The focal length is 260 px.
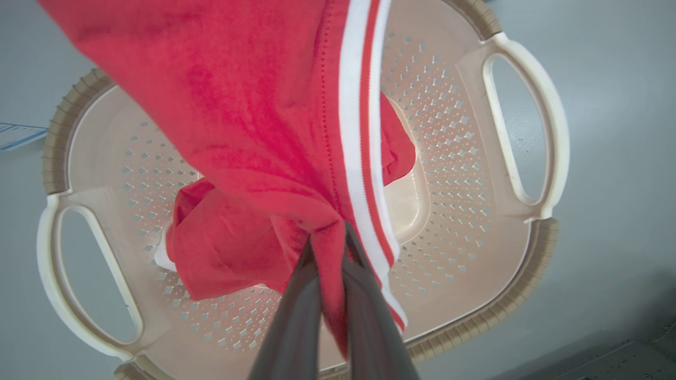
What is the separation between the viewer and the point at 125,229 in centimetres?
18.5

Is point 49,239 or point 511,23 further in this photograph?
point 511,23

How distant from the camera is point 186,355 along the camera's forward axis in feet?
0.597

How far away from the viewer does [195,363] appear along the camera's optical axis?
0.588 ft

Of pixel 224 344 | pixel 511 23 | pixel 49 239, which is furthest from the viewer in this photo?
pixel 511 23

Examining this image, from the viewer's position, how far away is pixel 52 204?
0.471 ft

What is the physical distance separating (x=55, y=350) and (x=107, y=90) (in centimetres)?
30.5

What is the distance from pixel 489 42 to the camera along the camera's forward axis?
0.483 ft

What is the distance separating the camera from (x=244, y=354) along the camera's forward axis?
0.635 ft

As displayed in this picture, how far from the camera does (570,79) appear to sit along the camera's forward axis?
0.347m

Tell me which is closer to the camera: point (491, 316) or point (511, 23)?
point (491, 316)

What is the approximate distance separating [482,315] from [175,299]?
22.5cm

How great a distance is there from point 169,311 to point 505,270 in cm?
24.8

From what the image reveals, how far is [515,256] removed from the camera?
0.563 feet

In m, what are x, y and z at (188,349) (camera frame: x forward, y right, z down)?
(0.185, -0.111, 0.109)

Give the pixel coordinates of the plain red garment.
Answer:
(221,254)

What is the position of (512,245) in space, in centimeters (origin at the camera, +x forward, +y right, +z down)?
(17.7, 12.1, 3.0)

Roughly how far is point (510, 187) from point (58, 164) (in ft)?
0.949
